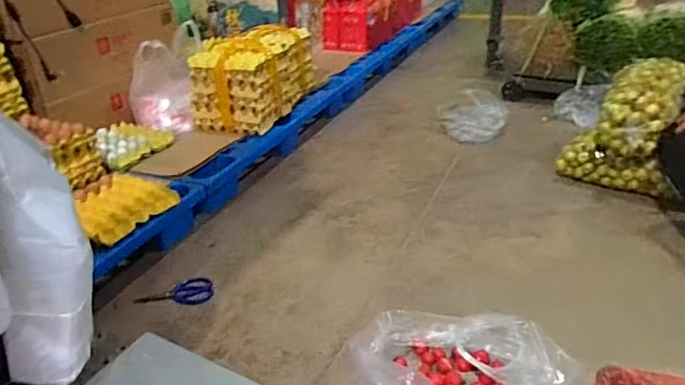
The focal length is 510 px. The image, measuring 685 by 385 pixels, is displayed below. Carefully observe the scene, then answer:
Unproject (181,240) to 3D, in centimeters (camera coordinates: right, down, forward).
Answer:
(-50.5, 15.0, 155.6)

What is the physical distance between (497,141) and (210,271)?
126.5cm

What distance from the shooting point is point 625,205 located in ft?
5.61

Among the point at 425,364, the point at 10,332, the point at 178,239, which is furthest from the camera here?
the point at 178,239

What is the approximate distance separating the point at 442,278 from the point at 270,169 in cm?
96.3

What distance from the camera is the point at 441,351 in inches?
43.59

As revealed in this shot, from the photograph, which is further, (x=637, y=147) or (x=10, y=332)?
(x=637, y=147)

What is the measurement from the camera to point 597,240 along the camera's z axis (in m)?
1.50

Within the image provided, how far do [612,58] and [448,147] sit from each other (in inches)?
32.49

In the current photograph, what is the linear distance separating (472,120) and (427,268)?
38.83 inches

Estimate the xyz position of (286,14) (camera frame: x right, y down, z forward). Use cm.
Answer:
(-30.0, -92.4, 275.1)

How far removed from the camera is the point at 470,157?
2.00 meters

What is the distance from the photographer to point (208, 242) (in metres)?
1.56

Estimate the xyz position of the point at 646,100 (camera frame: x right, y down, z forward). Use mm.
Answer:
(866, -257, 1603)

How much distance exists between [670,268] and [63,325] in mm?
1430

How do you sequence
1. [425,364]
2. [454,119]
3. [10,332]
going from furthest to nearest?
[454,119]
[425,364]
[10,332]

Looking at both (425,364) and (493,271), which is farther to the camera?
(493,271)

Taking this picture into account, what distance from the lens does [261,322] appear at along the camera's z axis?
1.22 metres

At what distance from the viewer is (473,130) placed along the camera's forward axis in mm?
2177

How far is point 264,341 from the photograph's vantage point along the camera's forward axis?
1.16m

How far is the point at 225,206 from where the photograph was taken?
178.3cm

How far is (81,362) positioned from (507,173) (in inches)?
59.21

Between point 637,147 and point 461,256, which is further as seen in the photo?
point 637,147
